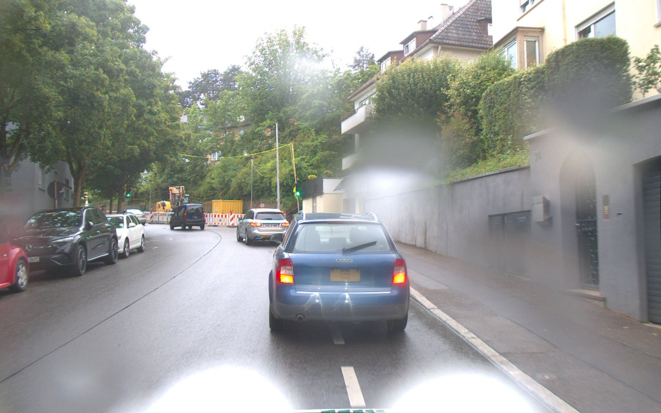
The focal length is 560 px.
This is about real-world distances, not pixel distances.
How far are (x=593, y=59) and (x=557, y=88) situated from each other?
97cm

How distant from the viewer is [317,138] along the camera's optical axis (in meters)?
51.7

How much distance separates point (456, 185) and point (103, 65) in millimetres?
10655

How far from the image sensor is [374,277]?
5921 millimetres

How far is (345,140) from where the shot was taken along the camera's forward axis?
50.1 metres

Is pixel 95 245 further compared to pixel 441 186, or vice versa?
pixel 441 186

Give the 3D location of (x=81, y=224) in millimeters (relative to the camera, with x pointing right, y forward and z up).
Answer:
(-7007, 15326, -570)

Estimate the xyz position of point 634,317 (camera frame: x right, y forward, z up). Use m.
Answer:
(3.91, 7.28, -1.43)

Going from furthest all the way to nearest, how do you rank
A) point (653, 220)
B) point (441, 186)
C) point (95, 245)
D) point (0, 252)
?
point (441, 186) > point (95, 245) > point (0, 252) > point (653, 220)

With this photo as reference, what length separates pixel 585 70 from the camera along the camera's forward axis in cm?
1083

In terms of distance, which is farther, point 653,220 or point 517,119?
point 517,119

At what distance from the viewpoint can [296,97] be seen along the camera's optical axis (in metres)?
62.8

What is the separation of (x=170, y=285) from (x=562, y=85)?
28.7 feet

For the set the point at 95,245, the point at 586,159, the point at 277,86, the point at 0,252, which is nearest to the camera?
the point at 586,159

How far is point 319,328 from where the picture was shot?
19.2 ft

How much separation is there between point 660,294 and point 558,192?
2.72m

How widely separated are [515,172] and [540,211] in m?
1.90

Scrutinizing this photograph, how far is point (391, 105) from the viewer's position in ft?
71.0

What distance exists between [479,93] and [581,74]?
7.08 m

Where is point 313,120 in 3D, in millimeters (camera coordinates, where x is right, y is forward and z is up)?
(-2132, 52557, 7465)

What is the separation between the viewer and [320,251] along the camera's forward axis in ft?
20.1

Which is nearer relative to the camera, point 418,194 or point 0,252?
point 0,252

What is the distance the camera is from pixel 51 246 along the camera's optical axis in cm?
1272
